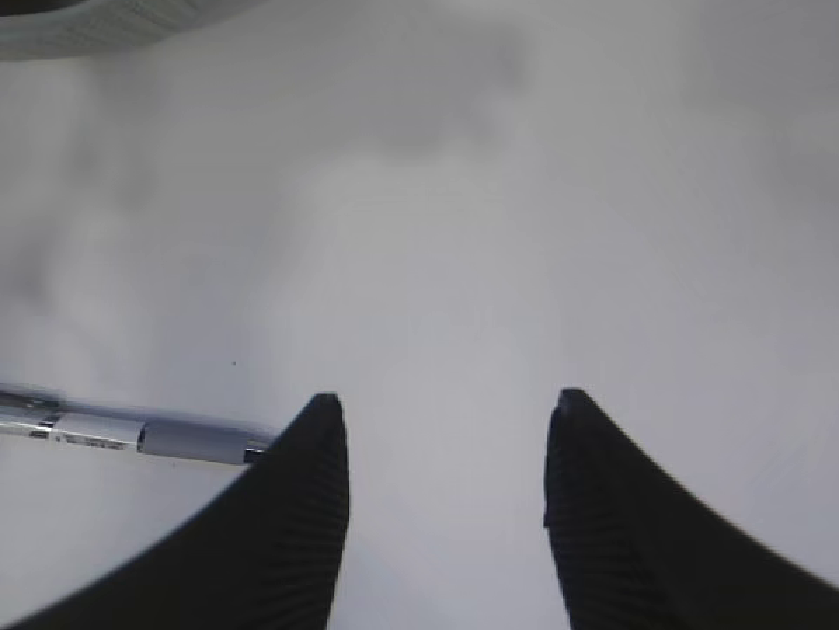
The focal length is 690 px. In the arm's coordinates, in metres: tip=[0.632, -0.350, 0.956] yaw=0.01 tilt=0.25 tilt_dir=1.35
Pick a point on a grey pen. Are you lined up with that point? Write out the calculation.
Grey pen: at (35, 416)
Going straight down, the gripper lands at: (414, 255)
Offset right in the picture ≈ -0.146 m
Offset up in the picture ≈ -0.058 m
Picture right, in the arm's axes = (cos(yaw), sin(yaw)) = (cos(0.01), sin(0.01)) = (1.000, 0.010)
Picture up, in the arm's axes = (-sin(yaw), cos(yaw)) = (-0.010, 1.000)
Move = offset right × picture right + offset up × picture up = -0.146 × (1.000, 0.010) + (-0.058) × (-0.010, 1.000) = (-0.145, -0.059) m
New position = tip + move = (0.632, -0.350) + (-0.145, -0.059) = (0.487, -0.409) m
Distance to move = √((-0.145)² + (-0.059)²) = 0.157 m
Lined up (within 0.02 m)? 0.157 ≥ 0.02, so no
